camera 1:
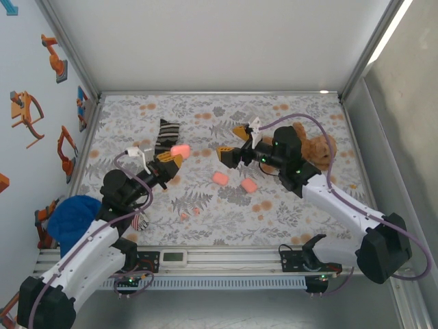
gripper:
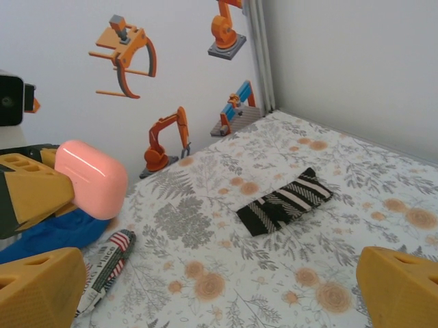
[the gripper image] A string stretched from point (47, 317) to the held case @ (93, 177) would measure 109 mm.
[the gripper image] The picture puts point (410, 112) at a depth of 542 mm.
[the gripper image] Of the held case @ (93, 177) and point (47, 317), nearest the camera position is point (47, 317).
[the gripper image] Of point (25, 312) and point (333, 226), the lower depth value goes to point (25, 312).
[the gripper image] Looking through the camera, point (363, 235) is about 413 mm away.
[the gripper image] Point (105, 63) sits 616 mm from the camera.
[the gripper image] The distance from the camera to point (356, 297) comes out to 342 mm.
